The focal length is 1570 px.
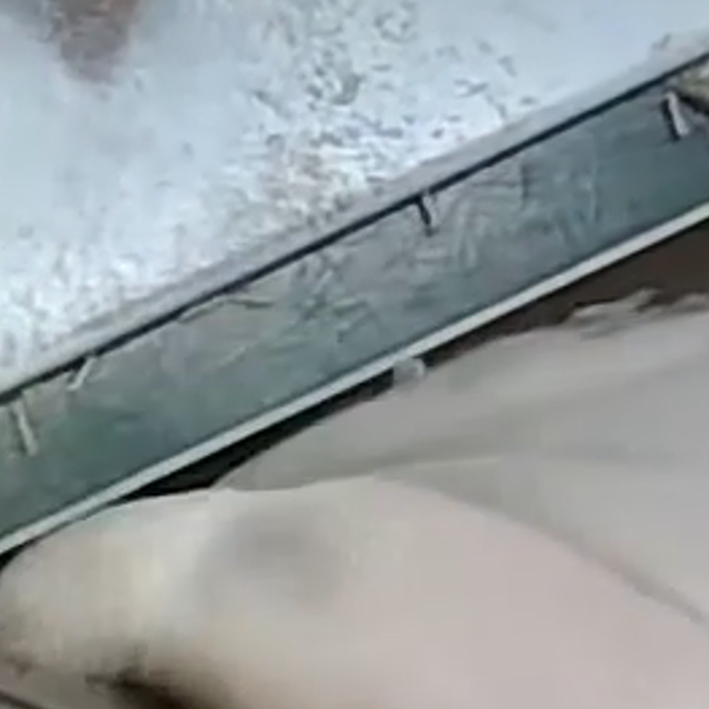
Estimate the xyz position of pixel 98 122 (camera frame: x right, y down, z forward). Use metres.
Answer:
(-0.041, -0.037, 0.245)

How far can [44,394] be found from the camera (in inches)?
9.99

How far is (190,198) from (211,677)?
0.139 m

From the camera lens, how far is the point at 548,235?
0.274m

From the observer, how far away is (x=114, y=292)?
0.799 ft

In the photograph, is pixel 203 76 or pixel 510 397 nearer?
pixel 510 397

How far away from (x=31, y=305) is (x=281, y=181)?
45mm

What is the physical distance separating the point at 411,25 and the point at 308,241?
4.0 cm

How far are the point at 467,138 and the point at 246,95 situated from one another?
1.46 inches

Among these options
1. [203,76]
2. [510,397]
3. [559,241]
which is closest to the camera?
[510,397]

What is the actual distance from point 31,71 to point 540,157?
0.089 metres

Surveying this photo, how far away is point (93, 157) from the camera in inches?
9.62

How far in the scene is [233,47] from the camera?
9.88 inches

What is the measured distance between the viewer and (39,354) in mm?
240

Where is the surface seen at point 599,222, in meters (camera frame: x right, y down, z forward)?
(0.042, -0.023, 0.276)

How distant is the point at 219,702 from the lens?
0.119 meters

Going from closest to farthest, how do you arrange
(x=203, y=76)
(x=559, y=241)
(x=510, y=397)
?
(x=510, y=397)
(x=203, y=76)
(x=559, y=241)

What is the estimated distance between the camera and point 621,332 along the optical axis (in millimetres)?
166

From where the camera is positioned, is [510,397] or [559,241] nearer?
[510,397]

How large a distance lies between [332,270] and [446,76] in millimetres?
37

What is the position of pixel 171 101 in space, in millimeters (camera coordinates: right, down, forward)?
(-29, -41, 248)

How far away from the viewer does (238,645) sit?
0.117m
